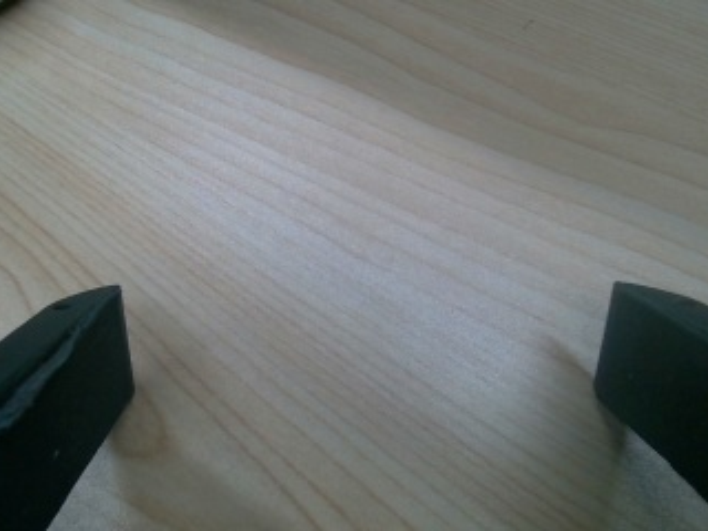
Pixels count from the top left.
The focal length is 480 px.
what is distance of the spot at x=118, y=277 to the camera About 12.3 centimetres
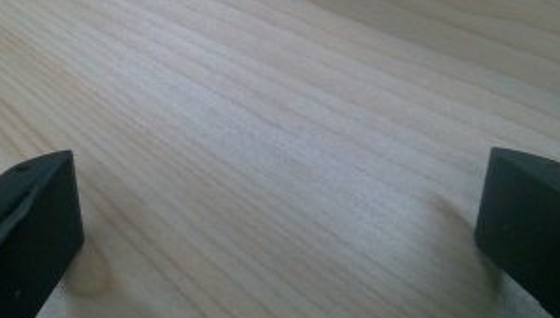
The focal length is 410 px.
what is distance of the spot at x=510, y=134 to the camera About 14.0 centimetres
